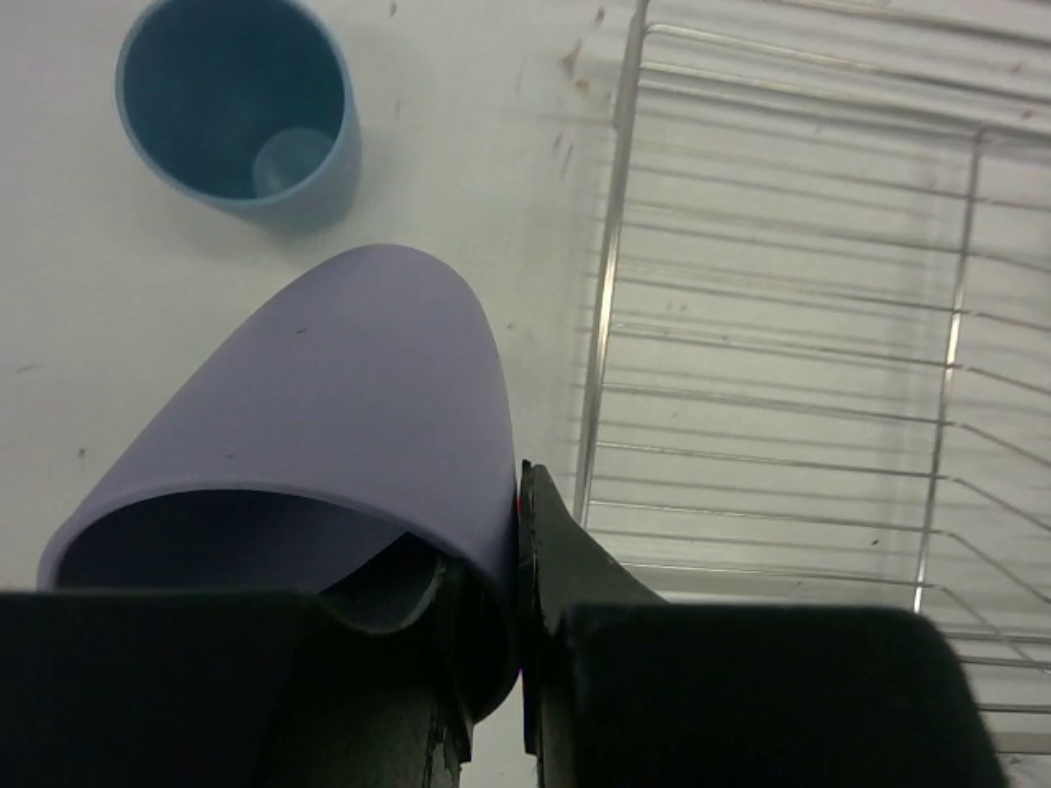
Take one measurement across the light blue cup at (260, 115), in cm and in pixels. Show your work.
Real span: about 7.9 cm
Endpoints: (120, 115), (357, 115)
Span in the image = 357 - 120 = 237 px
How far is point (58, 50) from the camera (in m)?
0.308
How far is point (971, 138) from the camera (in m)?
0.365
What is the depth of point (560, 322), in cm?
34.3
